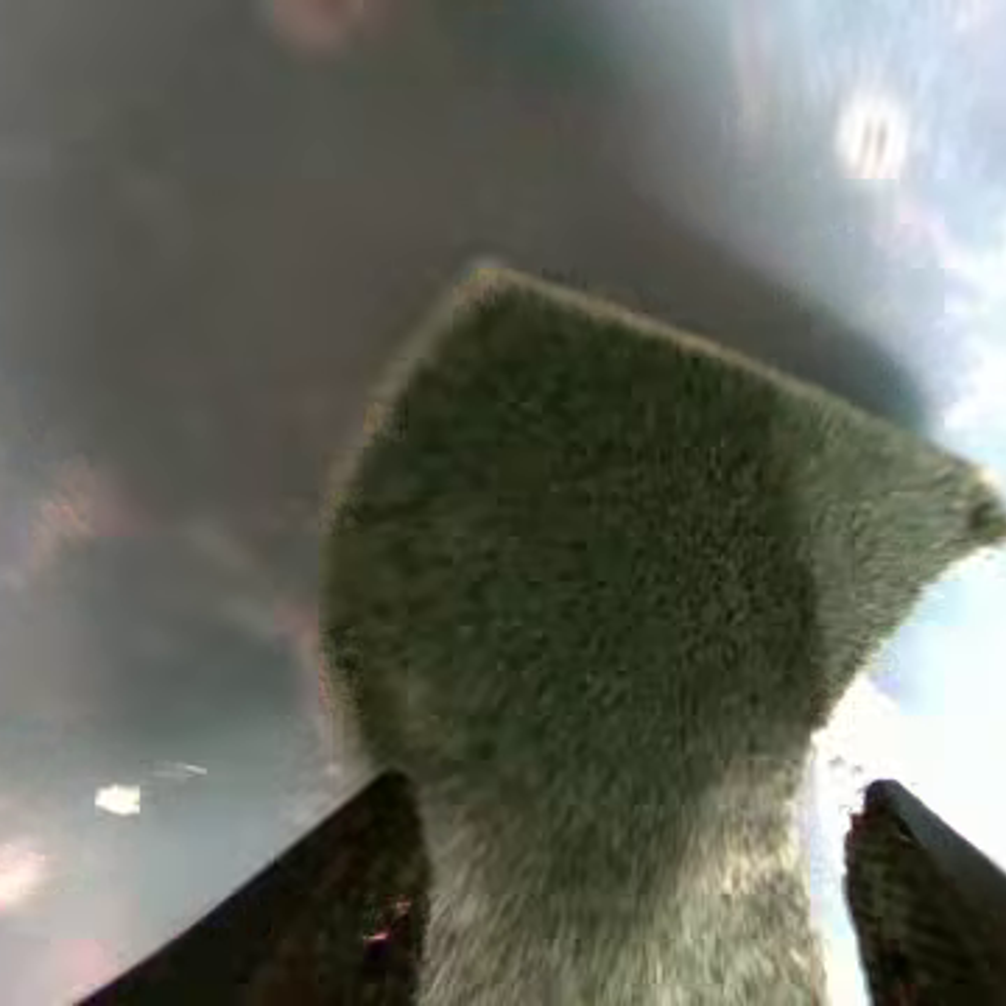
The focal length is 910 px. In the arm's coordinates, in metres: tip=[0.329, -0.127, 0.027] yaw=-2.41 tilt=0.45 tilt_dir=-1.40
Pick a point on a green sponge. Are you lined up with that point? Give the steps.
Green sponge: at (641, 535)
Going straight down, the gripper lands at: (581, 742)
Gap right in the picture ≈ 0.008 m
Gap up in the picture ≈ 0.028 m
Picture right, in the arm's axes = (cos(yaw), sin(yaw)) = (cos(-2.41), sin(-2.41)) = (-0.744, -0.668)
Picture up, in the arm's axes = (-sin(yaw), cos(yaw)) = (0.668, -0.744)
Move = gap right · picture right + gap up · picture up = 0.008 · (-0.744, -0.668) + 0.028 · (0.668, -0.744) = (0.013, -0.026) m
Target = tip + move = (0.329, -0.127) + (0.013, -0.026) = (0.342, -0.153) m
Length of the move = √(0.013² + (-0.026)²) = 0.029 m
Lined up (within 0.02 m)? 0.029 ≥ 0.02, so no
